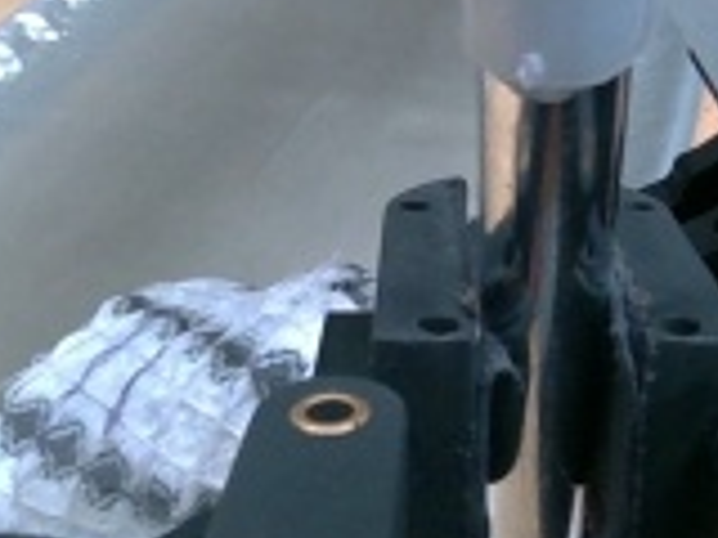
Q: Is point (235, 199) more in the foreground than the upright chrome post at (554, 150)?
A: No
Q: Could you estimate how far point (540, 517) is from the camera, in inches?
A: Approximately 3.6 in
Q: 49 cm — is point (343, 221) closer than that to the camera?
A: Yes
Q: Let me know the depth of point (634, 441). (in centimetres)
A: Approximately 7.8 cm
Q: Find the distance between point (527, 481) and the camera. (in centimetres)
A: Approximately 9.0 cm
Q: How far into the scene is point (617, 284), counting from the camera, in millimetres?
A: Approximately 86 mm
